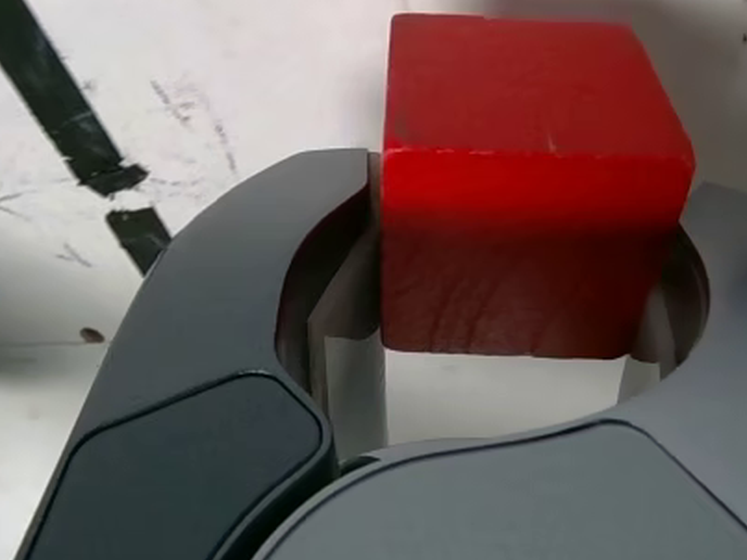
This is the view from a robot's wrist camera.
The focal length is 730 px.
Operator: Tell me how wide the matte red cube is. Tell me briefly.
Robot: Around 1.5 in across.
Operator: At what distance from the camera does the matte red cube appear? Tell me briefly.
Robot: I'd say 3.4 in.
